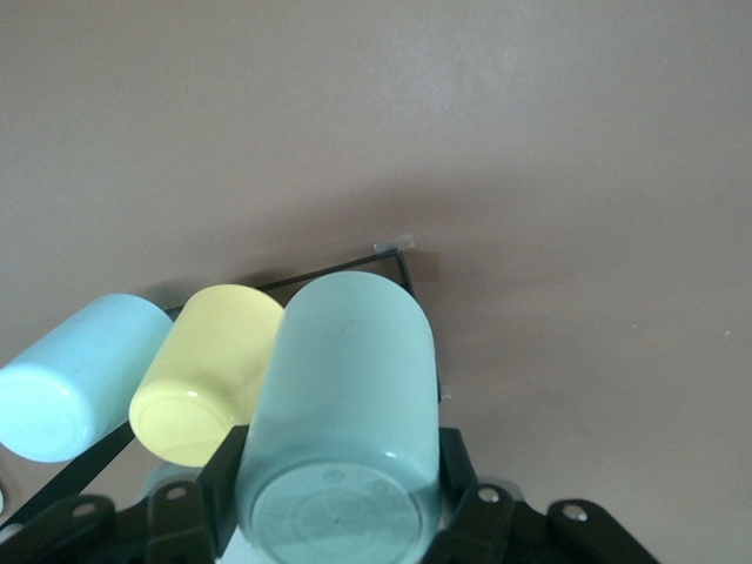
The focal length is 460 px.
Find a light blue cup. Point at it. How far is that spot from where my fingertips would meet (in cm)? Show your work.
Where the fingertips would meet: at (349, 449), depth ≈ 16.4 cm
Light blue cup: at (78, 388), depth ≈ 22.5 cm
Forward = object depth − fingertip depth = 22.5 − 16.4 = 6.1 cm
Right of the fingertips ≈ -14.0 cm
Down from the fingertips ≈ -0.7 cm
Straight-line distance = √(forward² + right² + down²) = √(6.1² + (-14.0)² + (-0.7)²) = 15.3 cm
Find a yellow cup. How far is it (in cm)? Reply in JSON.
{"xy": [206, 376], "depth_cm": 22.2}
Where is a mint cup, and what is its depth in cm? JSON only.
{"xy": [341, 400], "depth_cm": 12.6}
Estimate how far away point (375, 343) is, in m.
0.152
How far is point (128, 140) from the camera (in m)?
0.339
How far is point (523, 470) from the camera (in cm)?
40.1
